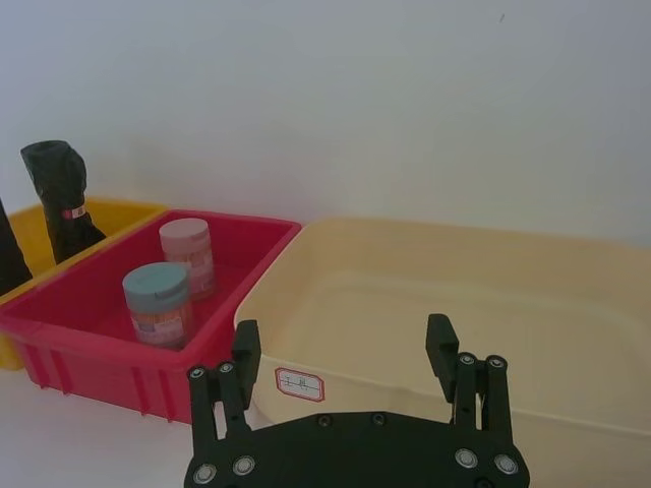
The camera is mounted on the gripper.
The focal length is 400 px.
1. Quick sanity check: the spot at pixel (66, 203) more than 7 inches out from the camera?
Yes.
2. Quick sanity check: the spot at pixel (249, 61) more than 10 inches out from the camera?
Yes.
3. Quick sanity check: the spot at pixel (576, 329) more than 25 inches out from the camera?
No.
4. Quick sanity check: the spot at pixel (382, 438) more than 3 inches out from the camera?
Yes.
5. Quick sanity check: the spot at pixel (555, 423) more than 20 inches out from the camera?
No.
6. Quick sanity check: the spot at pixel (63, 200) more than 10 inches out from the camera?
Yes.
